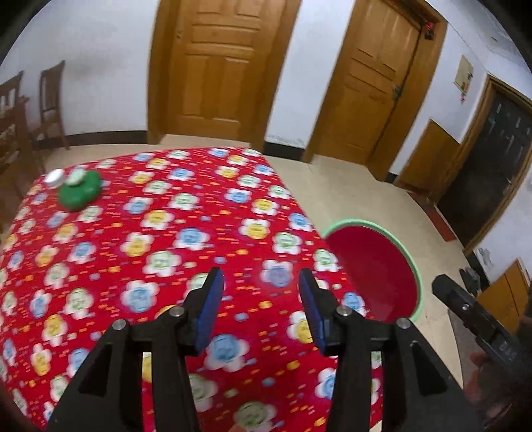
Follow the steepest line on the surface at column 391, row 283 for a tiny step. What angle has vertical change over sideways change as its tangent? around 88°
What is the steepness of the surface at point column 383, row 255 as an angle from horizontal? around 87°
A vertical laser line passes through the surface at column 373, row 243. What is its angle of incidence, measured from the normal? around 83°
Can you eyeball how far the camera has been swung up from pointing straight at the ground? around 48°
